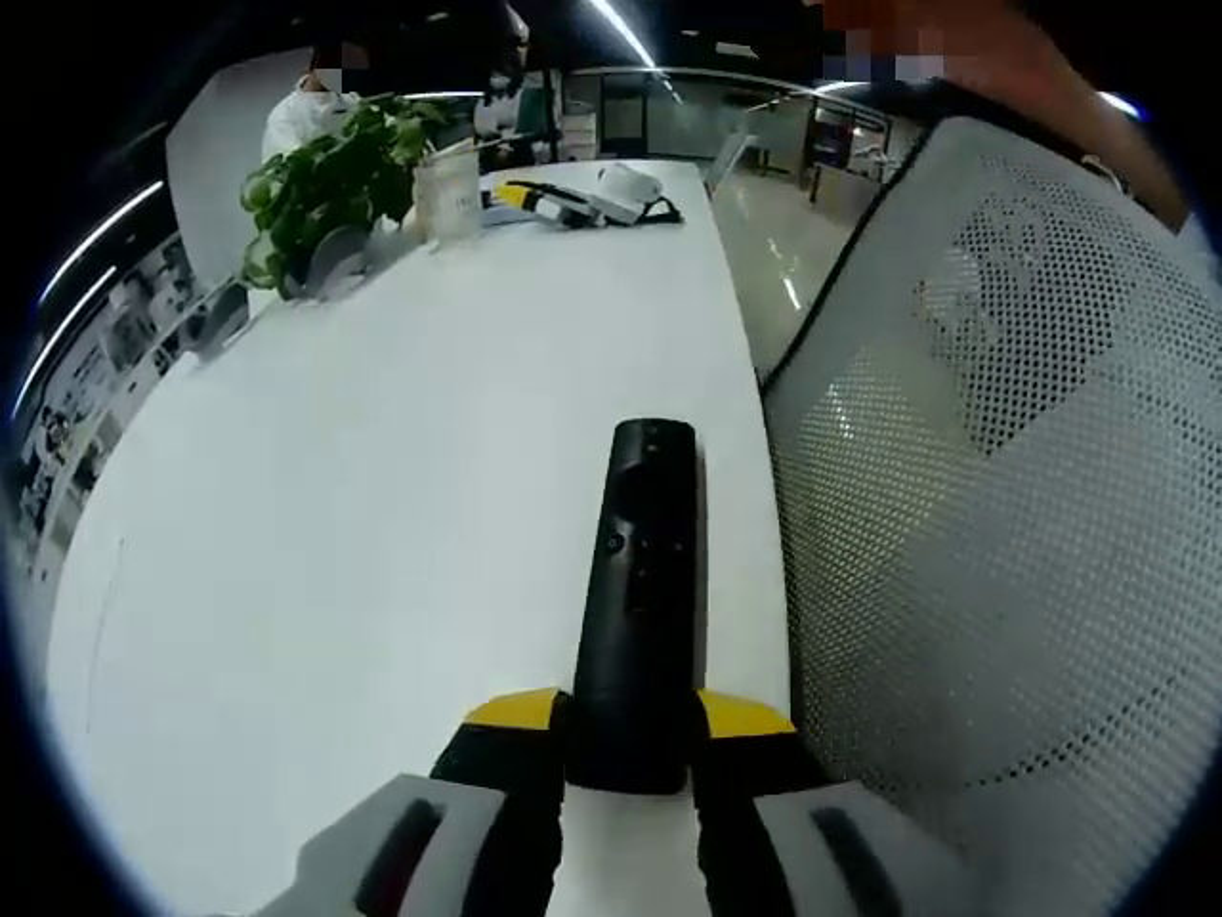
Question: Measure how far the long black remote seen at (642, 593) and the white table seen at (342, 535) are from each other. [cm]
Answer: I'd say 15.2 cm.

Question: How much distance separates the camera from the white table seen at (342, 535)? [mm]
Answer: Looks like 161 mm.

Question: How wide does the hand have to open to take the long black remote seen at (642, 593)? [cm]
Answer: Approximately 3.5 cm.

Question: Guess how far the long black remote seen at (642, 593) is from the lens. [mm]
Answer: It's 120 mm away.

